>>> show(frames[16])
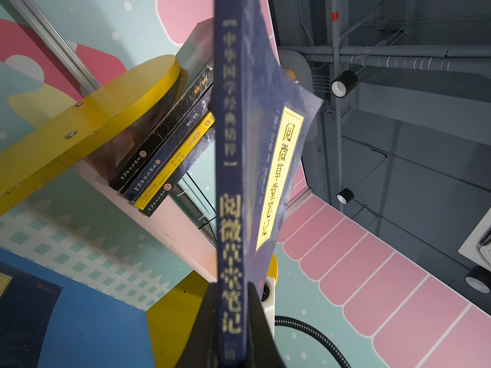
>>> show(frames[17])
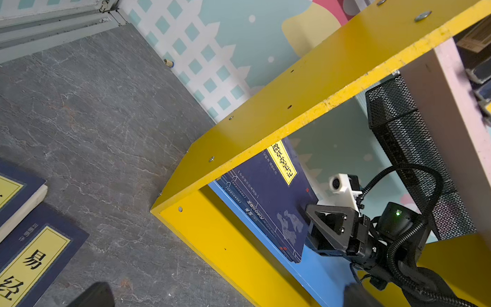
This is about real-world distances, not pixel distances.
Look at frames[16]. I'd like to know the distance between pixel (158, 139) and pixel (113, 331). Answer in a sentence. The real-world distance between pixel (158, 139) and pixel (113, 331) is approximately 48.0 cm.
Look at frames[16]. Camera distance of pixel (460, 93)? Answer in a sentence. The distance between the camera and pixel (460, 93) comes out to 170.4 cm.
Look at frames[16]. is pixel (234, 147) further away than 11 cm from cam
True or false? False
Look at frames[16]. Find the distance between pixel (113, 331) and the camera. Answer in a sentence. The distance between the camera and pixel (113, 331) comes out to 44.6 cm.
